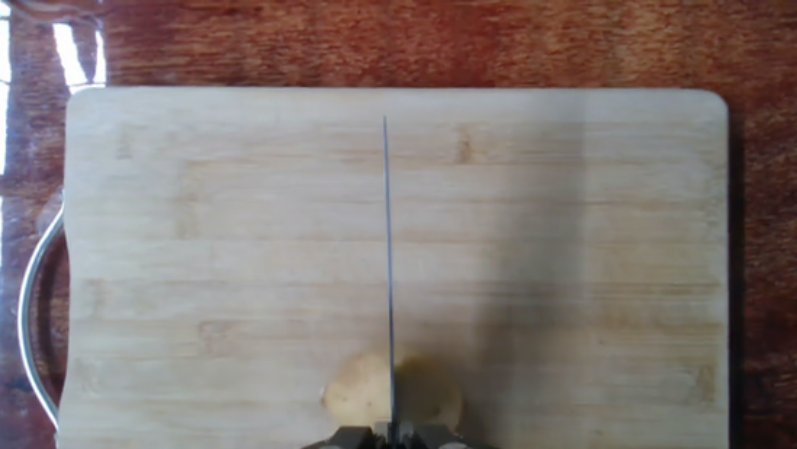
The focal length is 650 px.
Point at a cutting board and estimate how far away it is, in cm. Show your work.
Position in the image: (561, 182)
Edges: (71, 305), (726, 305)
Size in pixels = 726 − 71 = 655 px
Real size ≈ 32.4 cm
Depth = focal length × real size / size in pixels = 650 × 32.4 / 655 = 32.2 cm
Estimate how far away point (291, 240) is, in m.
0.33
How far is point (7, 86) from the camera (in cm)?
35.2
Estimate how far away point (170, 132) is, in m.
0.33
